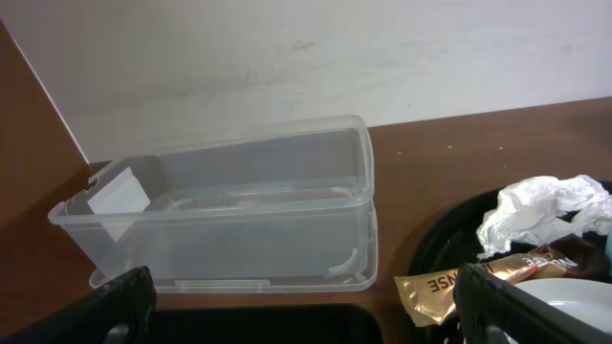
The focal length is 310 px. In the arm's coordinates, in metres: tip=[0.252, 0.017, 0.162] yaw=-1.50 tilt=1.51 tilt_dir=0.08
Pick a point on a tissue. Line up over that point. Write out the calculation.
Tissue: pixel (540, 210)
Spot straight below the gripper: below the picture
Error right in the picture: about 0.218 m
Error up in the picture: about 0.185 m
Picture right, in the arm's axes = (cos(yaw), sin(yaw)) = (cos(-1.50), sin(-1.50)) = (0.071, -0.997)
Picture up, in the arm's axes = (-sin(yaw), cos(yaw)) = (0.997, 0.071)
Move = error right * picture right + error up * picture up = 0.218 * (0.071, -0.997) + 0.185 * (0.997, 0.071) = (0.200, -0.204) m
Target = tip + move = (0.252, 0.017) + (0.200, -0.204) = (0.452, -0.187) m
Distance to move = sqrt(0.200^2 + (-0.204)^2) = 0.286 m
Lined up before the move (within 0.02 m)? 0.286 >= 0.02, so no
